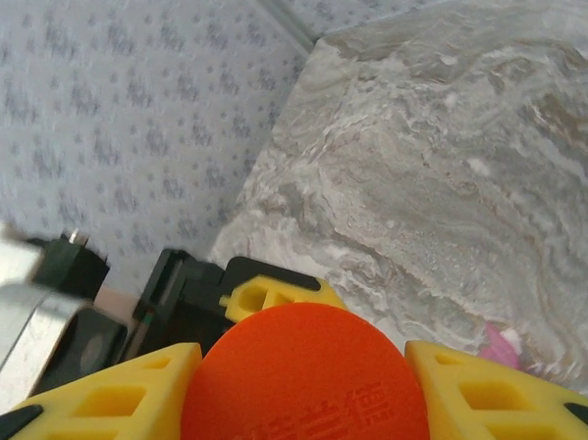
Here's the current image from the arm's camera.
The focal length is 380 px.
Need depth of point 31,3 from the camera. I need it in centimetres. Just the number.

55.2

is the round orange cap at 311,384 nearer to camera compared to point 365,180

Yes.

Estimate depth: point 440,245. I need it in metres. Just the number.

0.397

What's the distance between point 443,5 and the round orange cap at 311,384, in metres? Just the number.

0.624

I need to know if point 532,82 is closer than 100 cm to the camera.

Yes.

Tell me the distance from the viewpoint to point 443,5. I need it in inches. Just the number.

21.7

